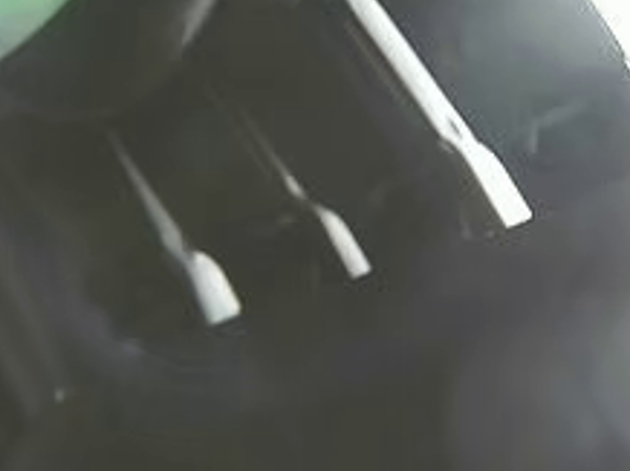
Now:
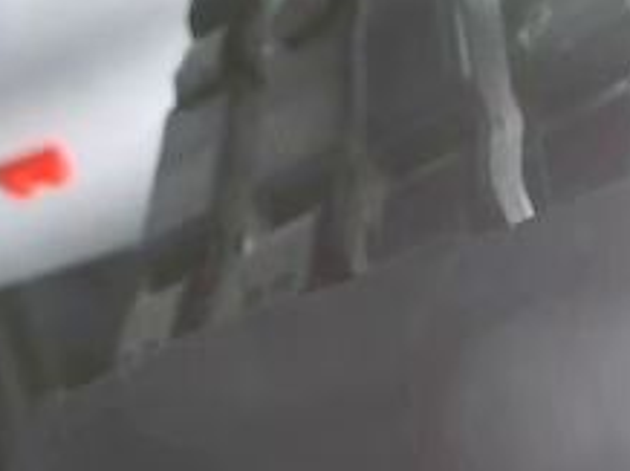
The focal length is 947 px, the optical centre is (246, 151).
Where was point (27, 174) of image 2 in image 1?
out of view
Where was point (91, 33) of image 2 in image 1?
out of view
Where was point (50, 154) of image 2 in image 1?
out of view
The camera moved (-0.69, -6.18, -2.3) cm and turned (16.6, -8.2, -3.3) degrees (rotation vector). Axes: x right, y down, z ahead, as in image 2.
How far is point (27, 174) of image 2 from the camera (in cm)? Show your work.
Match in image 1: out of view, so can't triangulate
Depth by eye ≈ 44.5 cm
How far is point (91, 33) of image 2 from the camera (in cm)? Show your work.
Match in image 1: out of view, so can't triangulate
Depth by eye ≈ 32.0 cm
